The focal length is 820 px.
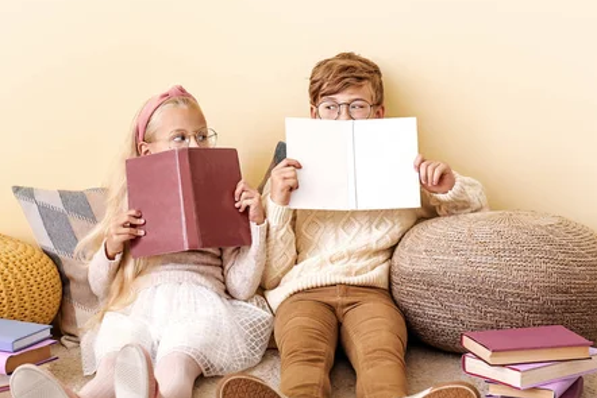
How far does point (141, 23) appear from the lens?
85.6 inches

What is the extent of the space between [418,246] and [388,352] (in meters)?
0.33

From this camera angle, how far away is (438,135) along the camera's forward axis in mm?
2186

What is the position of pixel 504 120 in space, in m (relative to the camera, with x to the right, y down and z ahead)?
(0.54, -0.21, 2.18)

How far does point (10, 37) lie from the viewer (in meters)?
2.18

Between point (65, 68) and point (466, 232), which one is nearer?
point (466, 232)

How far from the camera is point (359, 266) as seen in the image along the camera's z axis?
1895mm

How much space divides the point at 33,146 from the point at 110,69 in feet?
0.98

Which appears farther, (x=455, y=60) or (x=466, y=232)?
(x=455, y=60)

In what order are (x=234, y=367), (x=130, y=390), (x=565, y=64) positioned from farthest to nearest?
(x=565, y=64) > (x=234, y=367) > (x=130, y=390)

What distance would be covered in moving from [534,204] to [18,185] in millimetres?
1399

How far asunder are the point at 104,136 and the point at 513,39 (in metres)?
1.11

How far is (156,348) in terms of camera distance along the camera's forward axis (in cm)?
174

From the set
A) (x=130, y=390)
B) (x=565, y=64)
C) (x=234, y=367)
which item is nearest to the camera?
(x=130, y=390)

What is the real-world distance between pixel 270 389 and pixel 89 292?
0.93 m

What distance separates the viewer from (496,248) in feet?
5.64

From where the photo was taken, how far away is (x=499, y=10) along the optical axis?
215cm

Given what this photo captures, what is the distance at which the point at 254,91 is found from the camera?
7.16 feet

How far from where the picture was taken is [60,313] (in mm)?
2093

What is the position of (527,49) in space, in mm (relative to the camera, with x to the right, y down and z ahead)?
(598, -391, 2160)

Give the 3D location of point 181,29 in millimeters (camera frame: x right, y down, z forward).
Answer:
(-311, -452, 2173)

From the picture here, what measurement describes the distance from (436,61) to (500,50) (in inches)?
6.6

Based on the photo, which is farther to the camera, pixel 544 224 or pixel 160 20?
pixel 160 20
